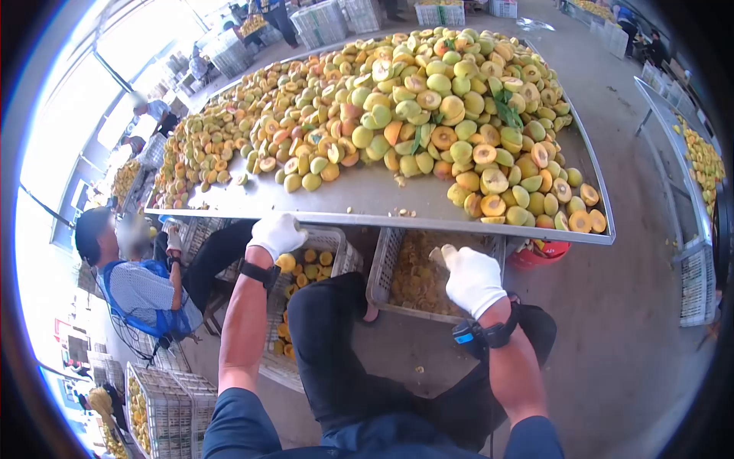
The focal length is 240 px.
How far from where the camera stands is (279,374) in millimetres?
633

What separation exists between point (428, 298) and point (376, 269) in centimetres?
22.2

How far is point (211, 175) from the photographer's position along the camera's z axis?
780 mm

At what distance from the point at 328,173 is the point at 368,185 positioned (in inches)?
4.70

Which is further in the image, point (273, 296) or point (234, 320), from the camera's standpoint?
point (273, 296)

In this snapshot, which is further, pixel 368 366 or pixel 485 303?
pixel 368 366

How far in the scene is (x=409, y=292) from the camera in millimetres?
763

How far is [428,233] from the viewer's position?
873mm

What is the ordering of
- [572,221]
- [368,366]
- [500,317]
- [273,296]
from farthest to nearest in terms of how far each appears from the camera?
[273,296]
[368,366]
[572,221]
[500,317]

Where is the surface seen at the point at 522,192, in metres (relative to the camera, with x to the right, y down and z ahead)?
(0.322, -0.096, 0.431)

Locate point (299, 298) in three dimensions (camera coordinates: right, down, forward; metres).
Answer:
(-0.149, 0.123, 0.442)

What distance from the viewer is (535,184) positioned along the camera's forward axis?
0.435 metres

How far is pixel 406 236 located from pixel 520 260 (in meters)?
0.428

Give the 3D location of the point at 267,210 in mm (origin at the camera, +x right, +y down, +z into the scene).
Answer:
(-334, -82, 676)

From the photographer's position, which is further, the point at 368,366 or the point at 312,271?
the point at 312,271

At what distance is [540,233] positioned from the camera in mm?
392

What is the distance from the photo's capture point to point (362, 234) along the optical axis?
977 millimetres

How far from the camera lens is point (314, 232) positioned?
2.510 ft

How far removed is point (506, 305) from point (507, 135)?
0.406 m

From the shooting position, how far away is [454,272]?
34.5 centimetres

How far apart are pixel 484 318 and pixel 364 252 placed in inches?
28.51

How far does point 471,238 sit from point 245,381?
0.830 meters

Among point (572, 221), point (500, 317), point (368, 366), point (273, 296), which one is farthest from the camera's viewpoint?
point (273, 296)
